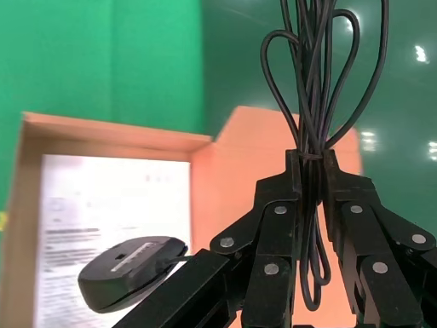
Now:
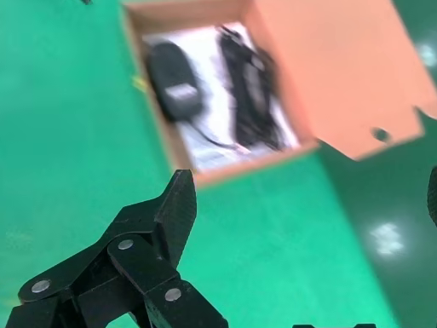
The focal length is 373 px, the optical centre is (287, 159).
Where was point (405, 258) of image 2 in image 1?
out of view
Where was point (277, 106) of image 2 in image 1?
hidden
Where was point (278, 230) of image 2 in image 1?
out of view
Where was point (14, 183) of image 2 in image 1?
out of view
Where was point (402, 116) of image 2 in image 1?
out of view
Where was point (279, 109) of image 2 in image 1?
hidden
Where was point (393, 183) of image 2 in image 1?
out of view
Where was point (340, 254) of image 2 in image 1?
out of view
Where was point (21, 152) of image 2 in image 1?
out of view
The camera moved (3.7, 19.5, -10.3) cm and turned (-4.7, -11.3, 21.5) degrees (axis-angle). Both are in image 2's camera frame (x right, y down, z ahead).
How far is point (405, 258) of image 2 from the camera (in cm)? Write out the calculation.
Same point in image 1: out of view, so can't triangulate
Depth ≈ 53.0 cm
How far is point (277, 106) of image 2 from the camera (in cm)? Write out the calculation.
Same point in image 1: hidden, so can't triangulate
Depth ≈ 52.0 cm
